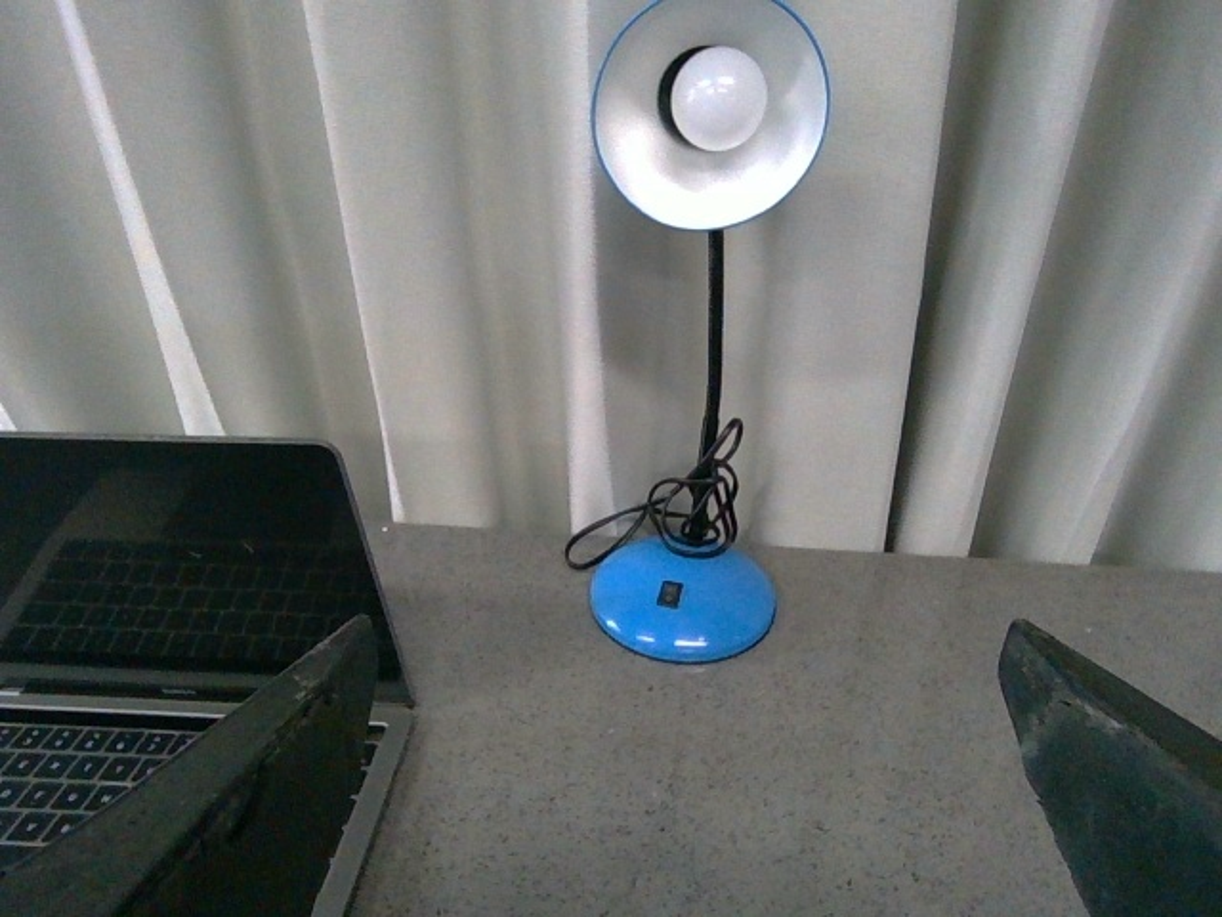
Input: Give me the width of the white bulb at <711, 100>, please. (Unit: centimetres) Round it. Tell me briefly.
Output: The white bulb at <711, 100> measures 5 centimetres across.
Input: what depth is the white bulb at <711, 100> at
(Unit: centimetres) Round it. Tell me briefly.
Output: The camera is separated from the white bulb at <711, 100> by 37 centimetres.
